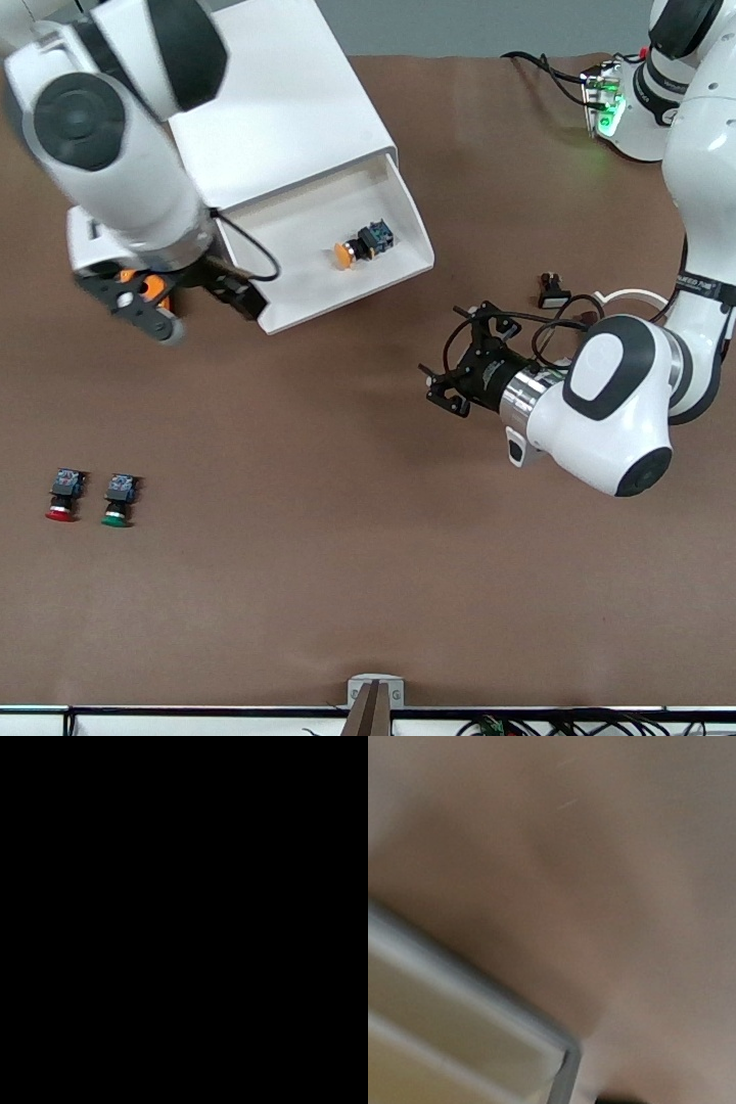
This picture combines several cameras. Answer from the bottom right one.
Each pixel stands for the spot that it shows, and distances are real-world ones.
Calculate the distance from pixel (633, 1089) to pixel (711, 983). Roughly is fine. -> approx. 244 mm
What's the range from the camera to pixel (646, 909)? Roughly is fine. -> approx. 333 mm
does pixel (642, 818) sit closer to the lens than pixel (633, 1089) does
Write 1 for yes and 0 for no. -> 1
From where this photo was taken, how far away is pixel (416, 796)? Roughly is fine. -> approx. 311 mm
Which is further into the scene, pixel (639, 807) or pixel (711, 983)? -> pixel (711, 983)
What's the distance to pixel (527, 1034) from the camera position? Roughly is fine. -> approx. 492 mm
